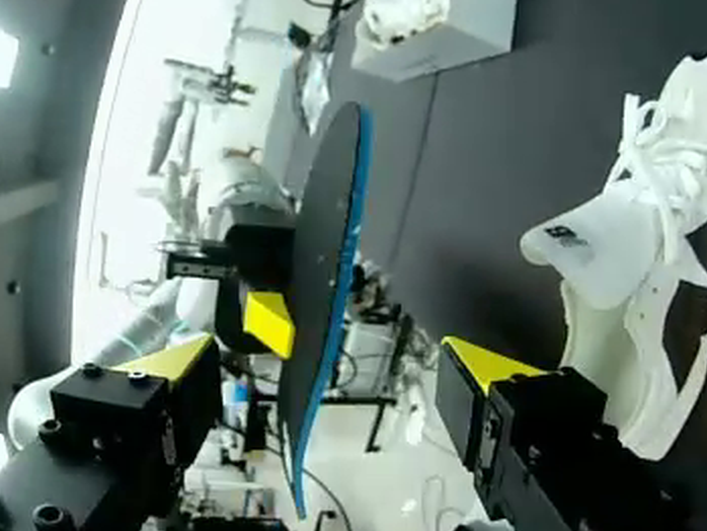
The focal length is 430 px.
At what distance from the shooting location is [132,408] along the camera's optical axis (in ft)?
0.238

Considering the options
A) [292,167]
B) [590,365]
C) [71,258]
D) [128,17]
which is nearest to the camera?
[590,365]

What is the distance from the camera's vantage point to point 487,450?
0.086m

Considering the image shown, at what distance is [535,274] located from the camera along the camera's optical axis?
414 mm

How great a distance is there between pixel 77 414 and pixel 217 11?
16.953 feet

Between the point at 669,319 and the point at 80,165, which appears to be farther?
the point at 80,165

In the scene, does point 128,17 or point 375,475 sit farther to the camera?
point 128,17

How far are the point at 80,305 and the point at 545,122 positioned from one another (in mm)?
5413

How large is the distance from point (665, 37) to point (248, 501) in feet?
18.574

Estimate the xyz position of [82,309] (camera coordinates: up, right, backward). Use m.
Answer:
(-0.664, -3.272, -4.493)

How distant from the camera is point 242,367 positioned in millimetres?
2226

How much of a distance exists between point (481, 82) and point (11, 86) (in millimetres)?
4344

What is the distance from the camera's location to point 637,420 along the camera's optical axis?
205 millimetres

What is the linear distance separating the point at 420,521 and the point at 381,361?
2.811 feet

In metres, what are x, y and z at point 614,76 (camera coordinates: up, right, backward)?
(0.163, 0.247, -0.317)

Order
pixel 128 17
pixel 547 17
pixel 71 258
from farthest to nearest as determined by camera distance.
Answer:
pixel 71 258 → pixel 128 17 → pixel 547 17

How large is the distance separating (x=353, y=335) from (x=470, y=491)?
935 millimetres

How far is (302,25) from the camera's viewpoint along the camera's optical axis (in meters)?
4.401

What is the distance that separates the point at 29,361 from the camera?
4.419 m

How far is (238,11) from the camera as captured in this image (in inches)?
139.79

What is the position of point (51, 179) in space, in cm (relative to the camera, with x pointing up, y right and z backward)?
(84.3, -344.4, -396.0)

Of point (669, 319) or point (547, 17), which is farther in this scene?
point (547, 17)

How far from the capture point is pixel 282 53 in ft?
13.841
